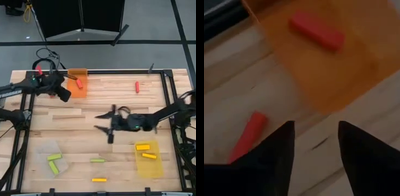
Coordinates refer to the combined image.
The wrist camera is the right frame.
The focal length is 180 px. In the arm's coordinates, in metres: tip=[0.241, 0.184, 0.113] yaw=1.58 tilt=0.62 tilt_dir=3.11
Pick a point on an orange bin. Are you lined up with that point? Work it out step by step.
Orange bin: pixel (355, 71)
Where the gripper would land, going straight down: (307, 139)
Offset right in the picture: about 0.064 m
Offset up in the picture: about 0.087 m
Picture right, in the arm's axes = (cos(yaw), sin(yaw)) = (cos(1.58), sin(1.58)) = (-0.009, 1.000)
Picture up, in the arm's axes = (-sin(yaw), cos(yaw)) = (-1.000, -0.009)
Move = offset right * picture right + offset up * picture up = 0.064 * (-0.009, 1.000) + 0.087 * (-1.000, -0.009) = (-0.088, 0.063) m
New position = tip + move = (0.241, 0.184) + (-0.088, 0.063) = (0.153, 0.247) m
Distance to move = sqrt((-0.088)^2 + 0.063^2) = 0.108 m
Lined up (within 0.02 m)? 0.108 >= 0.02, so no
